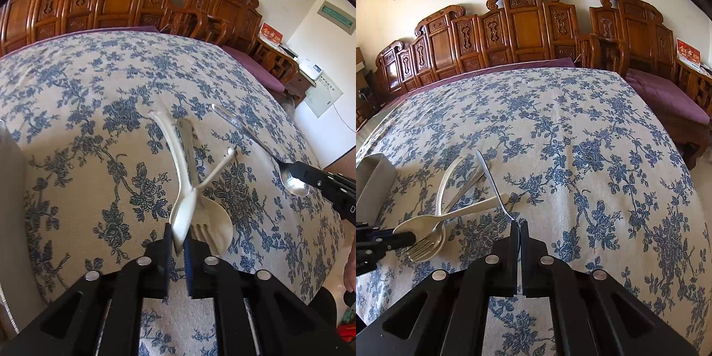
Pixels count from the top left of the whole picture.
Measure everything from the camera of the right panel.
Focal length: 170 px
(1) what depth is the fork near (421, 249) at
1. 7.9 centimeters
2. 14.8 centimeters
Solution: 2
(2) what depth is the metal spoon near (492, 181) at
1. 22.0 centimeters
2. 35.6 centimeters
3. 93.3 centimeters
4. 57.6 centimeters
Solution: 1
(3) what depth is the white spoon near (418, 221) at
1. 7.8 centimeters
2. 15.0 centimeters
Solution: 2
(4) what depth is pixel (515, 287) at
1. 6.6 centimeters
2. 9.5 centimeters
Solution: 1
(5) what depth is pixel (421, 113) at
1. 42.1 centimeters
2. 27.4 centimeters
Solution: 1
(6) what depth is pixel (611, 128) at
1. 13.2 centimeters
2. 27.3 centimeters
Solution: 2
